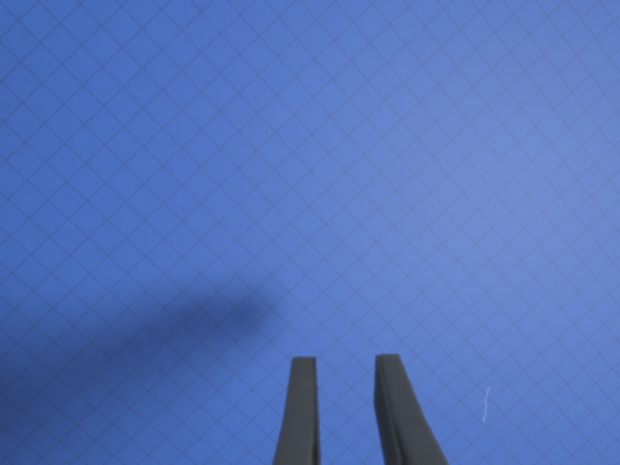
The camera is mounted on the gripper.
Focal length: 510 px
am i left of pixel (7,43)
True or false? false
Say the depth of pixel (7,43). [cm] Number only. 16.8
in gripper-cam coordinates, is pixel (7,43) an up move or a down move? up
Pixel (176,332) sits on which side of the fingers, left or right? left
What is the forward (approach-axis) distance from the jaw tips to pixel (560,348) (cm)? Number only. 5.8
